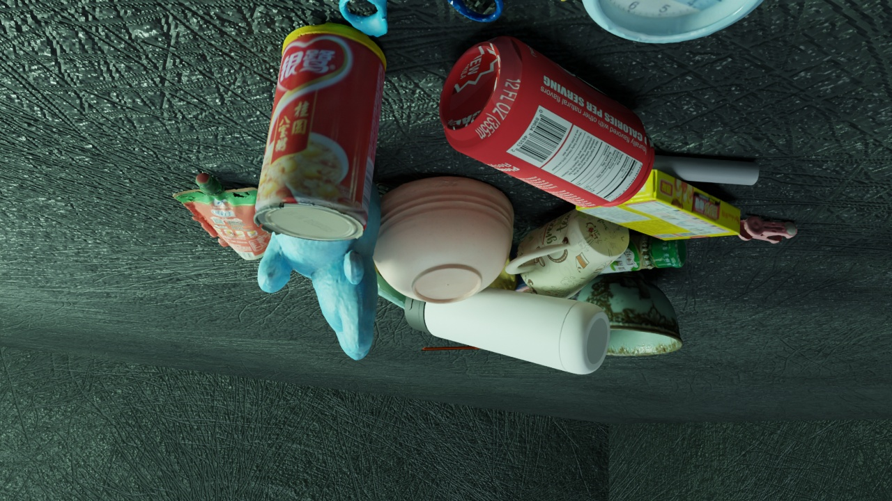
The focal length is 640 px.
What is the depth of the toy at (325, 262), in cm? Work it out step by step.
Opposite edges: (372, 187), (371, 346)
Real size: about 13.9 cm
Size in the image = sqrt((372 - 371)^2 + (346 - 187)^2) = 159 px
Depth = focal length * real size / size in the image = 640 * 13.9 / 159 = 55.9 cm
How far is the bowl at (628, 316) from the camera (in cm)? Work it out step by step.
Opposite edges: (572, 298), (668, 299)
Real size: about 12.1 cm
Size in the image = sqrt((668 - 572)^2 + (299 - 298)^2) = 96 px
Depth = focal length * real size / size in the image = 640 * 12.1 / 96 = 80.7 cm
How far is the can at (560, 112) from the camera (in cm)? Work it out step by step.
Opposite edges: (448, 74), (649, 174)
Real size: about 14.8 cm
Size in the image = sqrt((649 - 448)^2 + (174 - 74)^2) = 225 px
Depth = focal length * real size / size in the image = 640 * 14.8 / 225 = 42.1 cm
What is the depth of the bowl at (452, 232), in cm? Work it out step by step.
Opposite edges: (376, 241), (512, 241)
Real size: about 13.3 cm
Size in the image = 512 - 376 = 136 px
Depth = focal length * real size / size in the image = 640 * 13.3 / 136 = 62.6 cm
